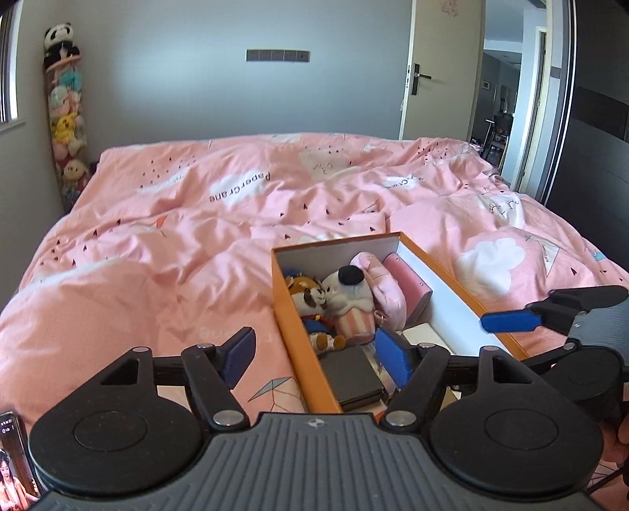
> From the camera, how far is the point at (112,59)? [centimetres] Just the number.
123.2
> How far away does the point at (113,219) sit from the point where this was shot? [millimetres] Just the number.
570
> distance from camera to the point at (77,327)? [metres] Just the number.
0.232
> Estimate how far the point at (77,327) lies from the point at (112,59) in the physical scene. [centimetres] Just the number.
206.0
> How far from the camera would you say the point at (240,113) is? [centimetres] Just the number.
175.9
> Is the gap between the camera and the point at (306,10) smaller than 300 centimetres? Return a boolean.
True
